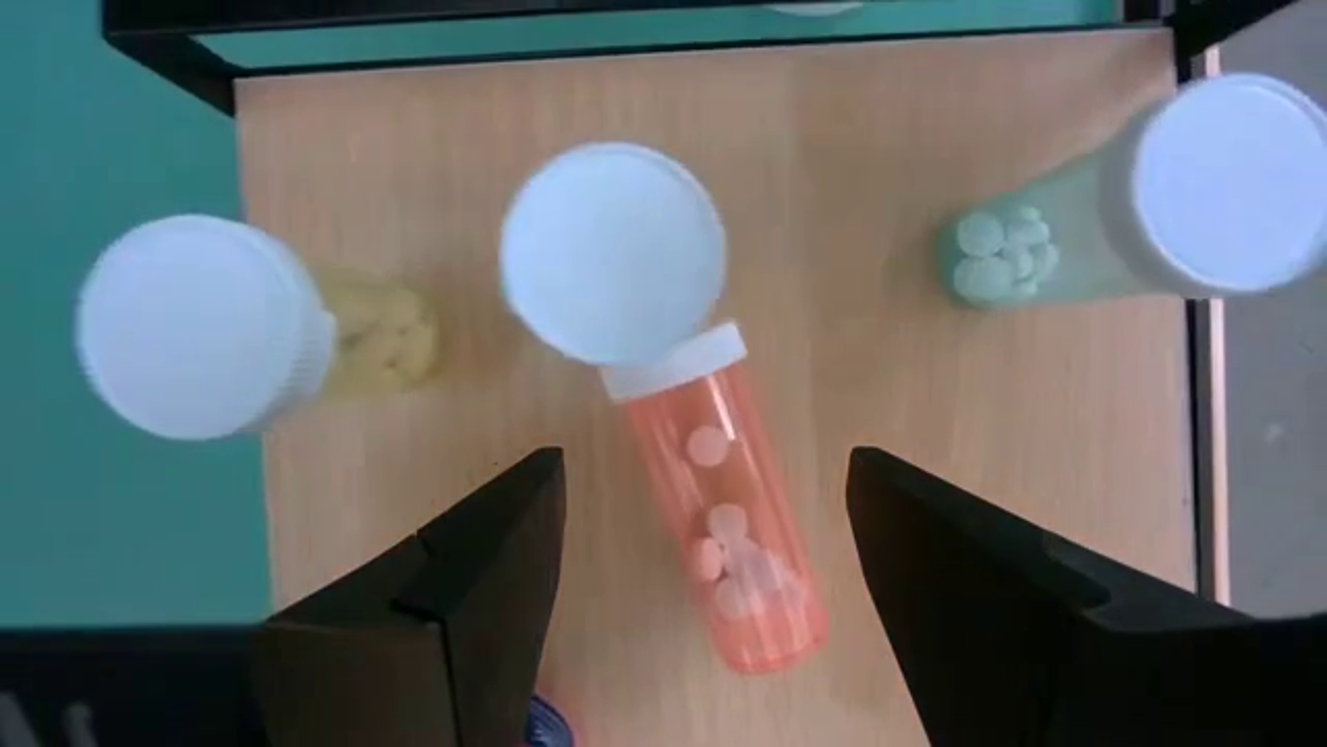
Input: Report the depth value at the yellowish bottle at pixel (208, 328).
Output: 7.7 centimeters
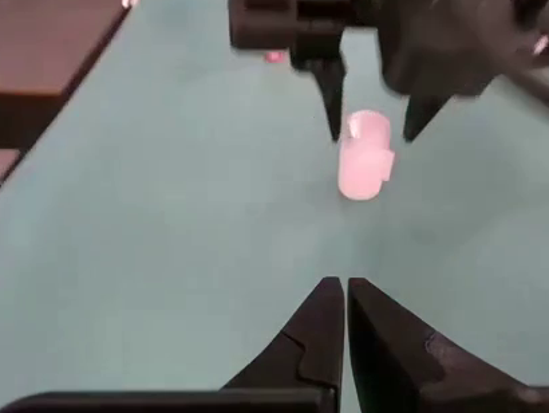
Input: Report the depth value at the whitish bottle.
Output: 29.0 centimeters
